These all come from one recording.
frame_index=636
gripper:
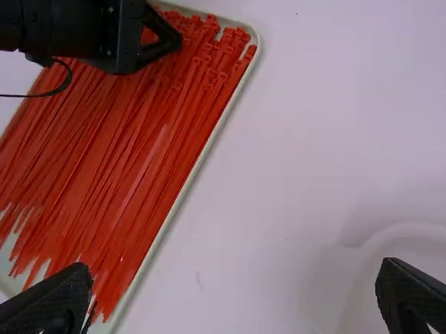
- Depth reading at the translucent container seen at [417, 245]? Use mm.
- 218 millimetres
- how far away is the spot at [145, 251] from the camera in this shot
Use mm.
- 292 millimetres
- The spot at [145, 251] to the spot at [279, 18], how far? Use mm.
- 283 millimetres
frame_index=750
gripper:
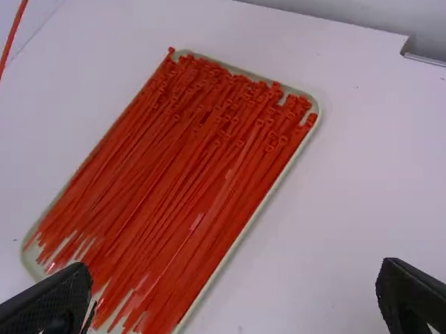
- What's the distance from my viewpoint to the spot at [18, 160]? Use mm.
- 508 millimetres
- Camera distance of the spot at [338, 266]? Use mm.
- 276 millimetres
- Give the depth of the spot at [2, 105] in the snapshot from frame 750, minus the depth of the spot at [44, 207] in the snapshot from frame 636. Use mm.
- 250 millimetres
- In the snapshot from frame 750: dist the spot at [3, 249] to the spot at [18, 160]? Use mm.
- 149 millimetres
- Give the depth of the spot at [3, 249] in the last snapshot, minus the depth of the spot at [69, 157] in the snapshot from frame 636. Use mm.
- 87 millimetres
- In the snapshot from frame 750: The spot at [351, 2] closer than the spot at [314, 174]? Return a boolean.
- false
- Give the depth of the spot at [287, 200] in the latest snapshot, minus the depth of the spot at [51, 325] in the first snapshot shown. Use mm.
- 237 millimetres
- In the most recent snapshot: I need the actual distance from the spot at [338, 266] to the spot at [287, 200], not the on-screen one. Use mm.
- 82 millimetres
